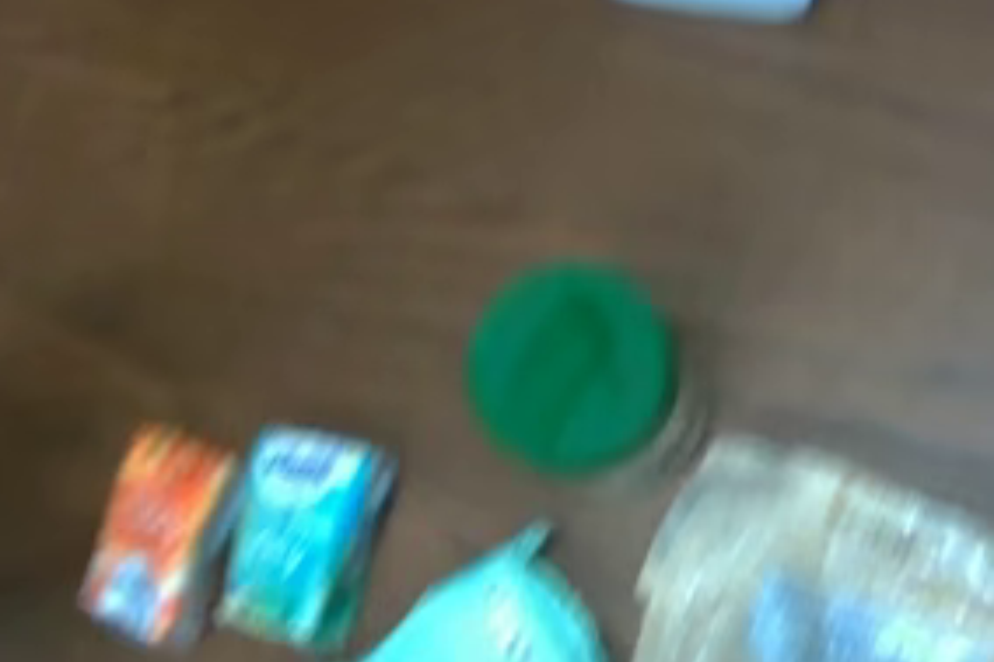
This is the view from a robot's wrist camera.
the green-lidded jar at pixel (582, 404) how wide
68 millimeters
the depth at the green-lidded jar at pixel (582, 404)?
346 millimeters
